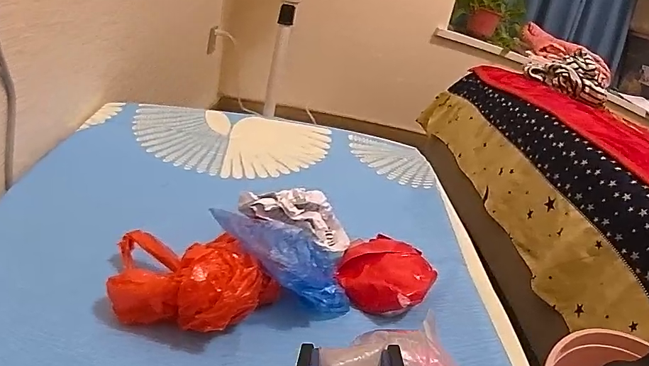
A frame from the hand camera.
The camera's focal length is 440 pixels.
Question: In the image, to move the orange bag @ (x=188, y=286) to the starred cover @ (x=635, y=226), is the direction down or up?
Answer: Up

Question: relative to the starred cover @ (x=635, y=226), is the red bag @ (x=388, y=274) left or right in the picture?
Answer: Left

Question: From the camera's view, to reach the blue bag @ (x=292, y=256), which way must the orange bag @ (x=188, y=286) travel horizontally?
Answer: Right

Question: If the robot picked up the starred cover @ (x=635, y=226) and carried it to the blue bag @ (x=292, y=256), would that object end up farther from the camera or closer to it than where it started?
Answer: Closer

